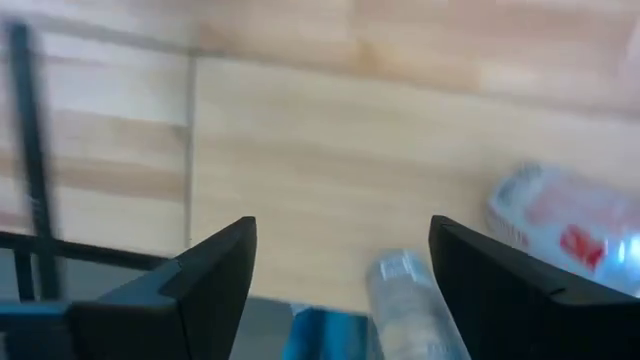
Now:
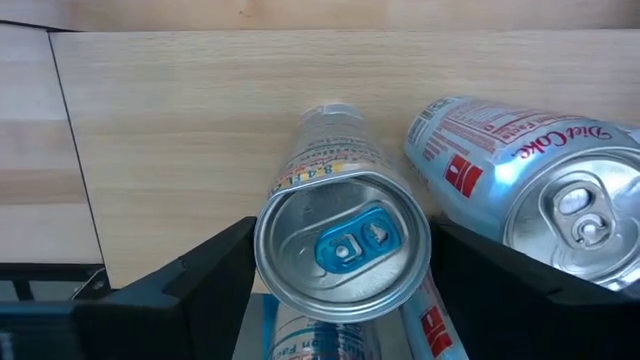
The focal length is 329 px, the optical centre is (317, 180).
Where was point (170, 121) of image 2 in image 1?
[287, 146]
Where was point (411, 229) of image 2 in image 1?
moved
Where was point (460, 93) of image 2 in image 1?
[547, 160]
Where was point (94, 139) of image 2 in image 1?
[213, 151]
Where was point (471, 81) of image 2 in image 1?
[558, 152]
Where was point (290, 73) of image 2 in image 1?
[404, 122]
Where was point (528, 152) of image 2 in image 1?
out of view
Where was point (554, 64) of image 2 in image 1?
[634, 148]
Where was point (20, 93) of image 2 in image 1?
[139, 96]
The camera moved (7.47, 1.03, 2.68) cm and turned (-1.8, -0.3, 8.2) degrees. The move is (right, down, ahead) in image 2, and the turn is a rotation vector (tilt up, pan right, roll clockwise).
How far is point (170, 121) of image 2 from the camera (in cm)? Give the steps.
In image 1: (287, 146)
Lens distortion: small
Without the rotation = (287, 146) rotated by (1.8, 0.3, -8.2) degrees = (283, 140)
Parallax in x = 283 - 170 = 113 px
Pixels from centre = 283 - 317 = -34 px
Depth = (focal length * move right - pixels from centre * move ahead) / parallax = (329 * 7.47 - (-34) * 2.68) / 113 = (2457.63 - (-91.12)) / 113 = 2548.75 / 113 = 22.6 cm
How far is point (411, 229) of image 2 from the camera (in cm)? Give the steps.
In image 1: it moved, so can't triangulate
Depth by eye ~ 9.7 cm
